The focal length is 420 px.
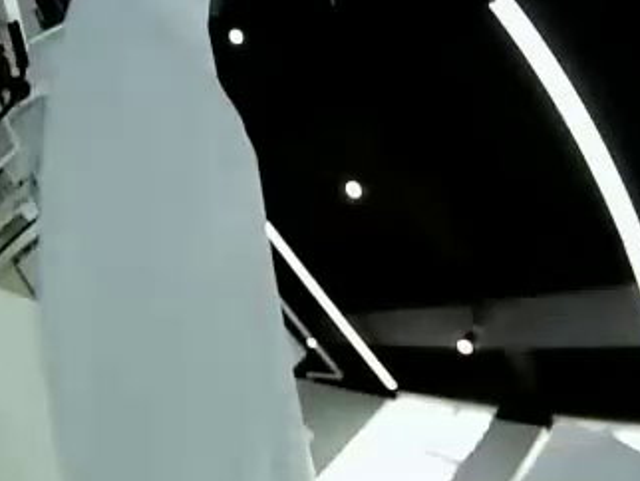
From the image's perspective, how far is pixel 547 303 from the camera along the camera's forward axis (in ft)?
8.339

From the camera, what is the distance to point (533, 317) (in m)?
2.679

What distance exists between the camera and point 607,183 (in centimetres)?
148.3

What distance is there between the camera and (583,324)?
2365mm

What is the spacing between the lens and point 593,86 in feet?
5.464

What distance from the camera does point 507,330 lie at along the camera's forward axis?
2926 mm

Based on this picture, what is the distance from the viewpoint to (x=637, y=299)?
1969 millimetres

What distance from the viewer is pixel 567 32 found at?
1.621 m

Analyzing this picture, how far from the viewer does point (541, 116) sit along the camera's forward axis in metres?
1.991
